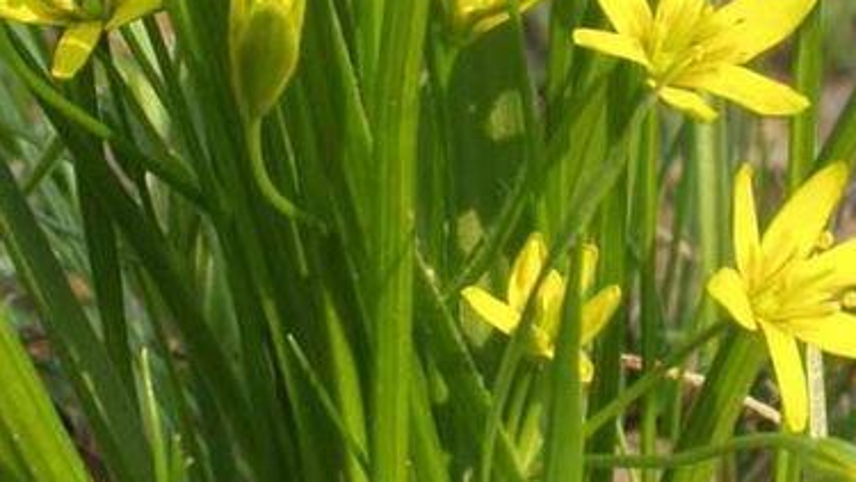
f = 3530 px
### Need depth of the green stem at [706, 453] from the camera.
approximately 35.3 cm

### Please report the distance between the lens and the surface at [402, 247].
approximately 35.4 cm

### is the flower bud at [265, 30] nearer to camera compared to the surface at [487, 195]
yes

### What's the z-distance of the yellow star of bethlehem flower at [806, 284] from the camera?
approximately 35.8 cm

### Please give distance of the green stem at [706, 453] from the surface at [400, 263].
approximately 3.6 cm

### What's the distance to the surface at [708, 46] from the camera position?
approximately 35.3 cm

